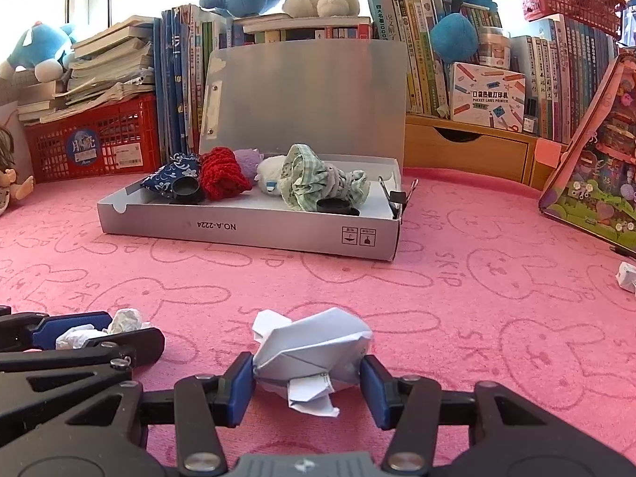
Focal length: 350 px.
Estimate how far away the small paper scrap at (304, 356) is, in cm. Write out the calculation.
Physical size ~ 3.9 cm
Edges: (289, 407), (317, 313)
Apparent size = sqrt((317 - 289)**2 + (407 - 313)**2) = 98 px
Depth = focal length * physical size / apparent size = 350 * 3.9 / 98 = 13.9 cm
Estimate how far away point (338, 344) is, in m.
0.133
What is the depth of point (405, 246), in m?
0.296
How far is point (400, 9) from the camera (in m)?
0.427
